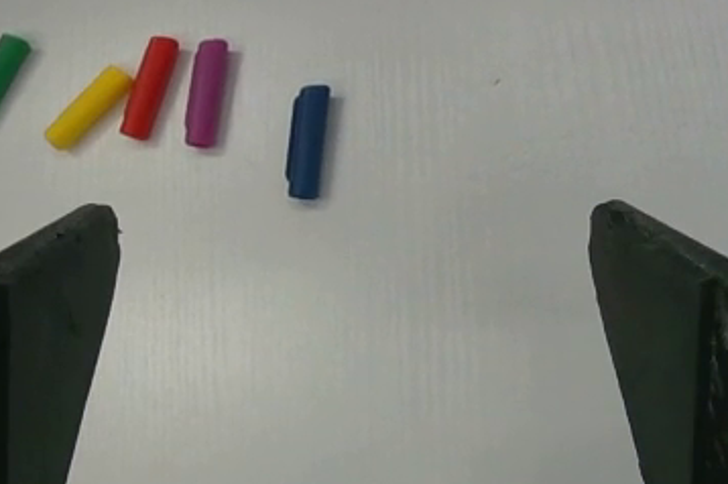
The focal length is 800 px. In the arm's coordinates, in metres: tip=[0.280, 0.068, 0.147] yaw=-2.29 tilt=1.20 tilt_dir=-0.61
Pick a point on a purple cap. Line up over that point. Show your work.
Purple cap: pixel (206, 102)
Spot straight below the gripper: (459, 289)
Offset right in the image ≈ -0.092 m
Offset up in the image ≈ 0.072 m
Image right, in the arm's axes = (cos(yaw), sin(yaw)) = (cos(-2.29), sin(-2.29)) = (-0.659, -0.752)
Image up, in the arm's axes = (-sin(yaw), cos(yaw)) = (0.752, -0.659)
Move = offset right × image right + offset up × image up = -0.092 × (-0.659, -0.752) + 0.072 × (0.752, -0.659) = (0.115, 0.022) m
New position = tip + move = (0.280, 0.068) + (0.115, 0.022) = (0.395, 0.090) m
Length of the move = √(0.115² + 0.022²) = 0.117 m
Already lined up (within 0.02 m)? 0.117 ≥ 0.02, so no
